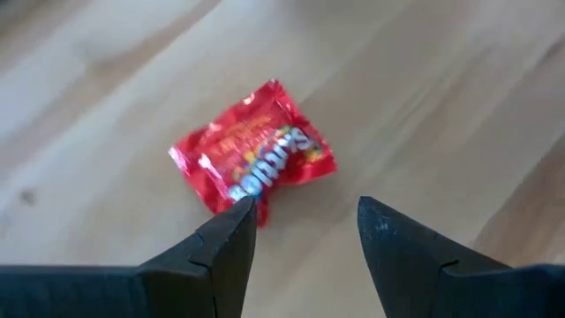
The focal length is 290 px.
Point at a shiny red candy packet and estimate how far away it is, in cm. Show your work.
Location: (253, 159)
Opposite edges: (201, 198), (306, 119)
Size in pixels = sqrt((306 - 201)^2 + (198 - 119)^2) = 131 px
True size: about 7.6 cm
Distance = focal length * true size / size in pixels = 290 * 7.6 / 131 = 16.8 cm
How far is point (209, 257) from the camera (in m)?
0.061
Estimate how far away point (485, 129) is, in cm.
18.8
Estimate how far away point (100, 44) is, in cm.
18.5
